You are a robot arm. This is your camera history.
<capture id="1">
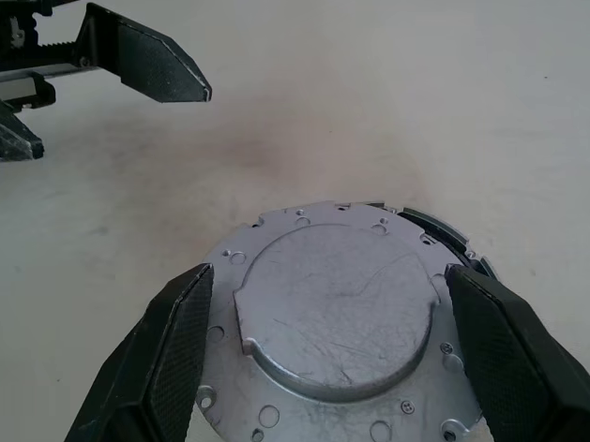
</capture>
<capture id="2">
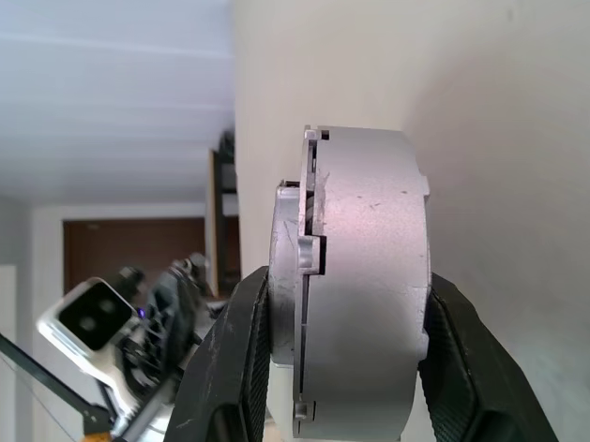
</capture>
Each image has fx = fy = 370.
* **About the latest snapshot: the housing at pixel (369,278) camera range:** 73 millimeters
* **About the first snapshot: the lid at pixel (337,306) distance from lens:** 97 millimeters
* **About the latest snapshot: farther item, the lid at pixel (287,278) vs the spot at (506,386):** the lid at pixel (287,278)
